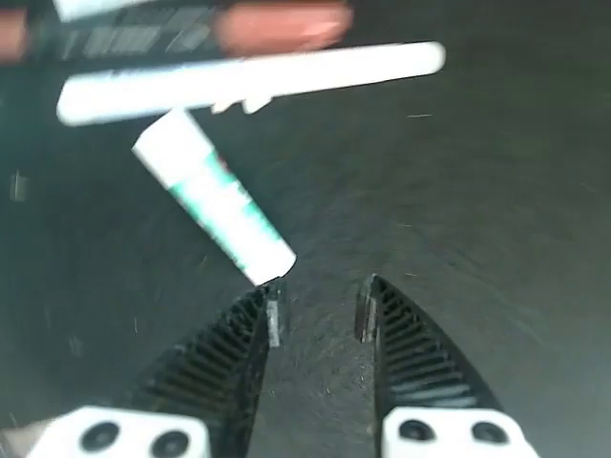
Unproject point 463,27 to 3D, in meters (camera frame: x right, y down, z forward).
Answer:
(0.070, -0.084, 0.188)

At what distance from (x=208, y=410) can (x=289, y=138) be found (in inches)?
5.56

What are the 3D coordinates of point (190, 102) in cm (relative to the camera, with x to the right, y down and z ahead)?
(-5.0, -5.5, 19.9)

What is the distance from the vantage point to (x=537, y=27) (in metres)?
0.19

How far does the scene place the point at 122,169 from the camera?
21.1cm

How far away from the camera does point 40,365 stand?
25.6 cm

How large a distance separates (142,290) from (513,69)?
0.701 feet

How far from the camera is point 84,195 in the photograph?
216 millimetres

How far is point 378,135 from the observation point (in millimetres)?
204

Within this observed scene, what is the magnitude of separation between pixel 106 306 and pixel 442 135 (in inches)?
7.82

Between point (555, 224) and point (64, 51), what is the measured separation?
247 millimetres

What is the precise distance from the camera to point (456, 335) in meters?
0.25

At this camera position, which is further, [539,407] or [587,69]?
[539,407]

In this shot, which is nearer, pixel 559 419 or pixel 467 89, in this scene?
pixel 467 89

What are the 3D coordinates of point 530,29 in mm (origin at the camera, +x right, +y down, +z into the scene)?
(100, -84, 189)

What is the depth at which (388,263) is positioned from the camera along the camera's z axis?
0.758 ft

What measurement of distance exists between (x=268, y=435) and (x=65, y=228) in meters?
0.18

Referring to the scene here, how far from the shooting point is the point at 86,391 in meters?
0.26

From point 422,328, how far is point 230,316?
51 mm

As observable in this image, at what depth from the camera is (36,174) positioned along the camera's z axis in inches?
8.31

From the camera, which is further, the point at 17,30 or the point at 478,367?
the point at 478,367
